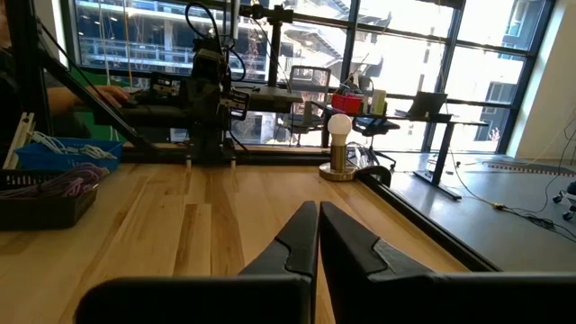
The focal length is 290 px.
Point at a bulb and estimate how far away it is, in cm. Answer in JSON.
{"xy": [340, 122], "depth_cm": 70.9}
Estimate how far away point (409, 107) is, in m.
2.898
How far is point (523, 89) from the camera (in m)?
4.430
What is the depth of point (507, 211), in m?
2.836
